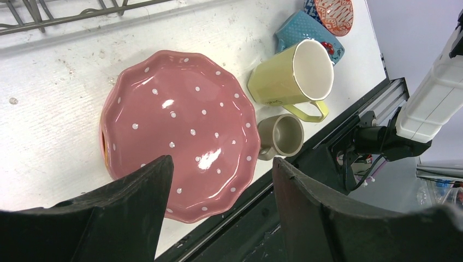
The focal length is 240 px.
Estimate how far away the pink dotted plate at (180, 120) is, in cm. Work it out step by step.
Actual size: about 19.5 cm
Edges: (115, 85), (250, 183)
Size in pixels = sqrt((250 - 115)^2 + (183 - 85)^2) = 167 px
Depth = focal length * actual size / size in pixels = 240 * 19.5 / 167 = 28.0 cm
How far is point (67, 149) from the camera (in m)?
0.26
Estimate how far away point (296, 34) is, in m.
0.39
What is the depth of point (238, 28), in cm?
38.6
